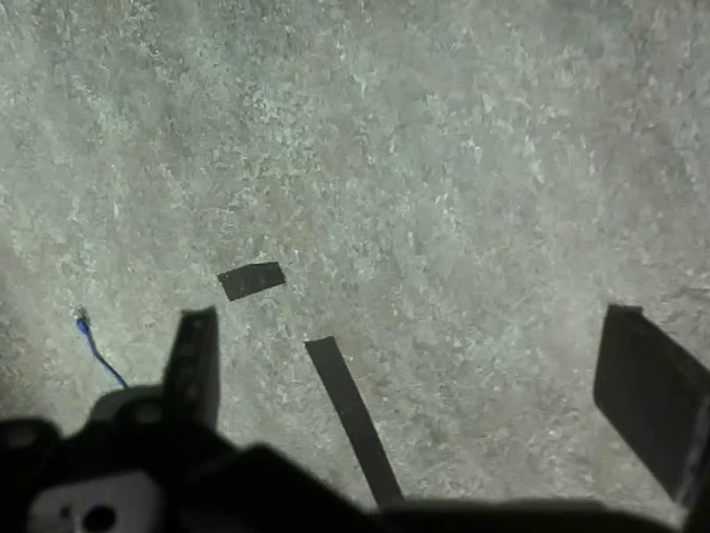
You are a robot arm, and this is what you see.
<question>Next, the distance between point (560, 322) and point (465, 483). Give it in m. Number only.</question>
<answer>0.344</answer>
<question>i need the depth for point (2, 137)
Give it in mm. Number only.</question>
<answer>1033</answer>
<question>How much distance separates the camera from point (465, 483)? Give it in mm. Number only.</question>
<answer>1278</answer>
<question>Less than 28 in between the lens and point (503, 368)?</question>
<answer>No</answer>
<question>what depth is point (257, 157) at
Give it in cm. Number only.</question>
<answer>103.3</answer>
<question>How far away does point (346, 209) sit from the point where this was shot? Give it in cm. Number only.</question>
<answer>106.3</answer>
